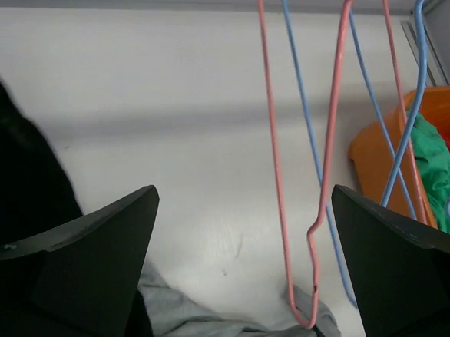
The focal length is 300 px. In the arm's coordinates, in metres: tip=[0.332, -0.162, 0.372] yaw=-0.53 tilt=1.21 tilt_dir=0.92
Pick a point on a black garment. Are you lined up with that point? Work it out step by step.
Black garment: pixel (38, 200)
Spot straight below the gripper: (183, 233)
Gap right in the picture ≈ -0.207 m
Gap up in the picture ≈ 0.041 m
Picture right, in the arm's axes = (cos(yaw), sin(yaw)) = (cos(-0.53), sin(-0.53)) = (0.863, -0.506)
Picture up, in the arm's axes = (-sin(yaw), cos(yaw)) = (0.506, 0.863)
Move = gap right * picture right + gap up * picture up = -0.207 * (0.863, -0.506) + 0.041 * (0.506, 0.863) = (-0.158, 0.140) m
New position = tip + move = (0.332, -0.162) + (-0.158, 0.140) = (0.174, -0.022) m
Length of the move = sqrt((-0.158)^2 + 0.140^2) = 0.211 m
Lined up (within 0.02 m)? 0.211 >= 0.02, so no
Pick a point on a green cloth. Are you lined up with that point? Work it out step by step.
Green cloth: pixel (432, 156)
Spot straight below the gripper: (183, 233)
Gap right in the picture ≈ 0.374 m
Gap up in the picture ≈ 0.116 m
Picture right, in the arm's axes = (cos(yaw), sin(yaw)) = (cos(-0.53), sin(-0.53)) = (0.863, -0.506)
Picture up, in the arm's axes = (-sin(yaw), cos(yaw)) = (0.506, 0.863)
Move = gap right * picture right + gap up * picture up = 0.374 * (0.863, -0.506) + 0.116 * (0.506, 0.863) = (0.381, -0.089) m
New position = tip + move = (0.332, -0.162) + (0.381, -0.089) = (0.713, -0.251) m
Length of the move = sqrt(0.381^2 + (-0.089)^2) = 0.391 m
Lined up (within 0.02 m)? 0.391 >= 0.02, so no
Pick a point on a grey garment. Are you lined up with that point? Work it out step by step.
Grey garment: pixel (177, 317)
Spot straight below the gripper: (183, 233)
Gap right in the picture ≈ -0.003 m
Gap up in the picture ≈ -0.119 m
Picture right, in the arm's axes = (cos(yaw), sin(yaw)) = (cos(-0.53), sin(-0.53)) = (0.863, -0.506)
Picture up, in the arm's axes = (-sin(yaw), cos(yaw)) = (0.506, 0.863)
Move = gap right * picture right + gap up * picture up = -0.003 * (0.863, -0.506) + (-0.119) * (0.506, 0.863) = (-0.063, -0.101) m
New position = tip + move = (0.332, -0.162) + (-0.063, -0.101) = (0.269, -0.263) m
Length of the move = sqrt((-0.063)^2 + (-0.101)^2) = 0.119 m
Lined up (within 0.02 m)? 0.119 >= 0.02, so no
